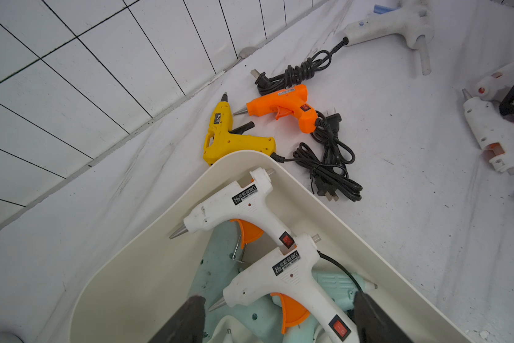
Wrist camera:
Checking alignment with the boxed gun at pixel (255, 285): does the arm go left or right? Left.
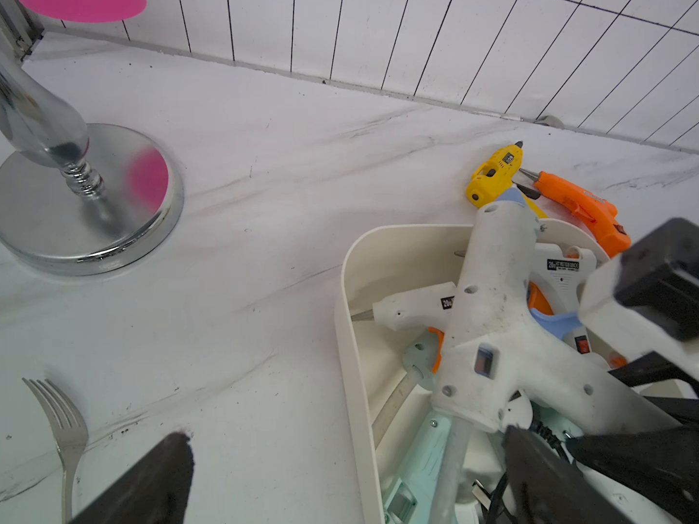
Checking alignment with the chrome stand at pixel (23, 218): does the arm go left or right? Left.
